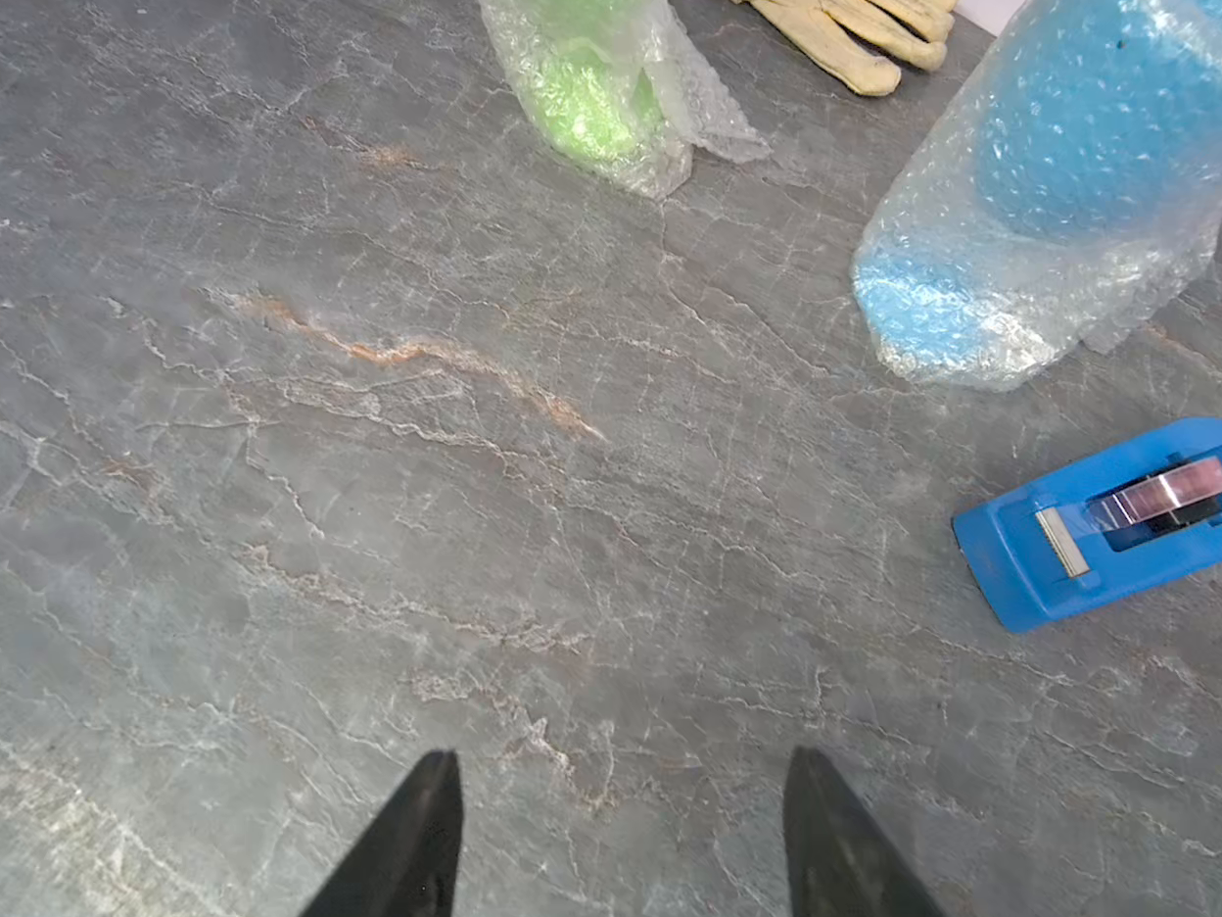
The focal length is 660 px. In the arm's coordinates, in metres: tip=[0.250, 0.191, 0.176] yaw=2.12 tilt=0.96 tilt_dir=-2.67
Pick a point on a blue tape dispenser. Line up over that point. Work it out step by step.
Blue tape dispenser: pixel (1117, 520)
Spot straight below the gripper: (565, 796)
Error right in the image ≈ 0.220 m
Error up in the image ≈ 0.097 m
Image right, in the arm's axes = (cos(yaw), sin(yaw)) = (cos(2.12), sin(2.12)) = (-0.522, 0.853)
Image up, in the arm's axes = (-sin(yaw), cos(yaw)) = (-0.853, -0.522)
Move = error right × image right + error up × image up = 0.220 × (-0.522, 0.853) + 0.097 × (-0.853, -0.522) = (-0.198, 0.137) m
Goal = tip + move = (0.250, 0.191) + (-0.198, 0.137) = (0.052, 0.328) m
Length of the move = √((-0.198)² + 0.137²) = 0.241 m
Lined up before the move (within 0.02 m)? 0.241 ≥ 0.02, so no
